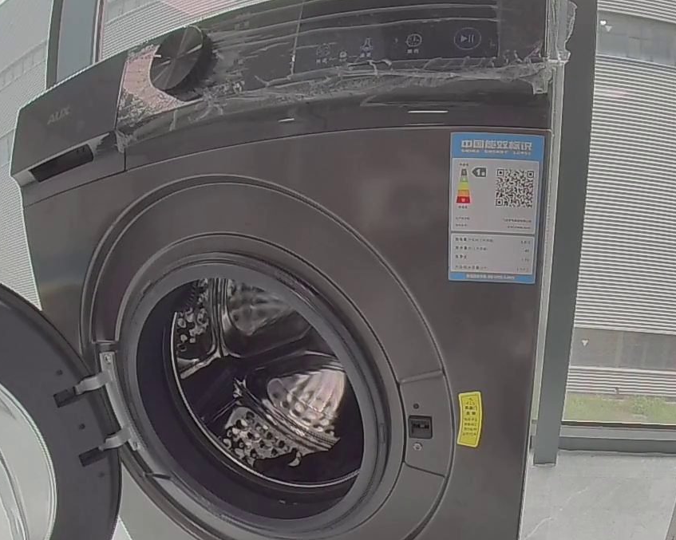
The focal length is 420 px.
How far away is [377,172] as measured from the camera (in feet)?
1.075

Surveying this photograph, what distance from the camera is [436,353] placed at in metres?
0.337

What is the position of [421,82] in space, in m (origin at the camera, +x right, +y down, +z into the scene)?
(0.052, -0.137, 0.300)

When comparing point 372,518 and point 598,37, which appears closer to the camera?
point 372,518

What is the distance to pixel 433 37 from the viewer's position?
29.2 centimetres

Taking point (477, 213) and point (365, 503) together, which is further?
point (365, 503)

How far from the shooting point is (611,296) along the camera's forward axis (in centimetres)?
95.4

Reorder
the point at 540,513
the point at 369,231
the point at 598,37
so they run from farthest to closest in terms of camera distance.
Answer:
the point at 598,37 → the point at 540,513 → the point at 369,231

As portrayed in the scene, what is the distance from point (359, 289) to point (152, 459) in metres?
0.380

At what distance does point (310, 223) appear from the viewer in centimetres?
36.1

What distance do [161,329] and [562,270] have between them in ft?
2.614

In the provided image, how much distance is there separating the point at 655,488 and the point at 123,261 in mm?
1176

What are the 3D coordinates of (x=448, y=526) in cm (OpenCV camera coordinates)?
(10.1, 25.8, 35.6)

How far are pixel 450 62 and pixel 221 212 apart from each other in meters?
0.226

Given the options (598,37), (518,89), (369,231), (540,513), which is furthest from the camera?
(598,37)

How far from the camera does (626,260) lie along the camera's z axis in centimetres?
92.9

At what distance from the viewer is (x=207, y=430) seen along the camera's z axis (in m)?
0.566

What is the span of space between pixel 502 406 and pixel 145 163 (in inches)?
15.61

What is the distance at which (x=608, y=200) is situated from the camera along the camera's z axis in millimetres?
932

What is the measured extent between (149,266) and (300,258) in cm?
17.5

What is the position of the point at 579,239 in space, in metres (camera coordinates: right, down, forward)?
(0.524, -0.095, 0.841)

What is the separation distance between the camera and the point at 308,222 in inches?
14.22

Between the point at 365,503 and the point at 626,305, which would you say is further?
the point at 626,305
